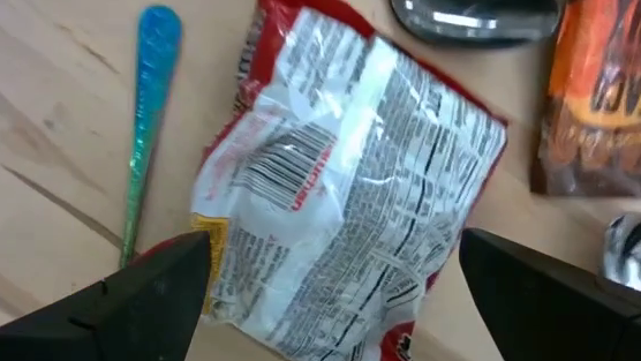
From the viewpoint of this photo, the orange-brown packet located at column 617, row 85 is 16.7 centimeters away.
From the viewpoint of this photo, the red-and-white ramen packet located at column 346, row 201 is 11.7 centimeters away.
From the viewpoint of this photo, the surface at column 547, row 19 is 15.2 centimeters away.
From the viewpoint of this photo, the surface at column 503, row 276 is 9.6 centimeters away.
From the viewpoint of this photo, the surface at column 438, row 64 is 17.1 centimeters away.
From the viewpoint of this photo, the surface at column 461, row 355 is 16.2 centimeters away.
